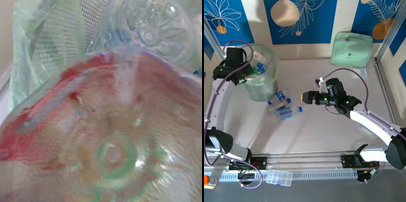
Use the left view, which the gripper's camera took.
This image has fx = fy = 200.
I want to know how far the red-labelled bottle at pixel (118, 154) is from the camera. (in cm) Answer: 6.7 cm
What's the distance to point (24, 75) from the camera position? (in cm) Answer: 11.9 cm
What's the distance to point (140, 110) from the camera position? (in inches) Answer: 2.9 in
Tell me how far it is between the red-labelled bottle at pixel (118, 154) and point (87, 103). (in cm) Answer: 2.3 cm
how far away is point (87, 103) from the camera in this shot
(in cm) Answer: 7.7 cm
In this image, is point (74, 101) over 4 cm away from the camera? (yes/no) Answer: Yes
